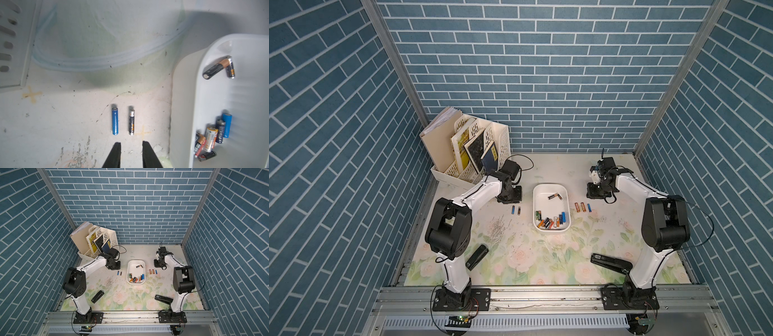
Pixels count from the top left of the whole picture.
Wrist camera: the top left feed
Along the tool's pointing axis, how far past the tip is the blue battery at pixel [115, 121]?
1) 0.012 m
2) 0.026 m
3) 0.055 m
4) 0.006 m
3

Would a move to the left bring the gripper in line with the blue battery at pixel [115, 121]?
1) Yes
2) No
1

